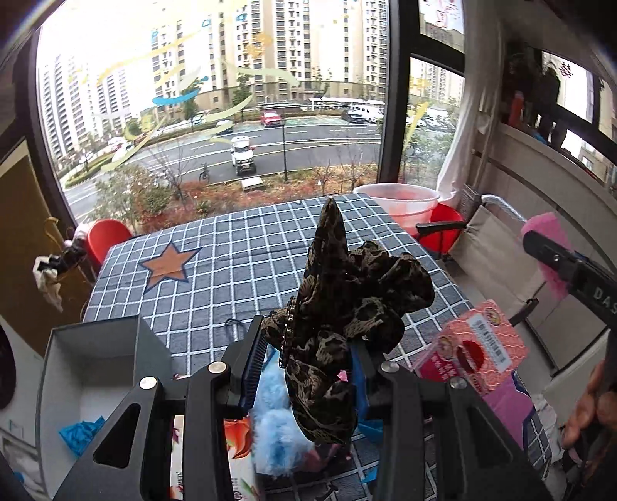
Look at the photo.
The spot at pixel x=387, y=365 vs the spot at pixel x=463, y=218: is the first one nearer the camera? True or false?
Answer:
true
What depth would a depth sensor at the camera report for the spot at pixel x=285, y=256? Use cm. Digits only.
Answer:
45.7
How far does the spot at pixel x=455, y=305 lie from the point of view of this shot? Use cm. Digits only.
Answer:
34.1
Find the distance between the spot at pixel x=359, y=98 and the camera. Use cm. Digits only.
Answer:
86.2
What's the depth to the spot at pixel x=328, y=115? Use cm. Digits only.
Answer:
89.4
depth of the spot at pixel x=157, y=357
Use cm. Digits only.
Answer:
24.4
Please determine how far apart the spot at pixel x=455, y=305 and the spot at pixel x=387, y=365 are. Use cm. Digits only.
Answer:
34.7
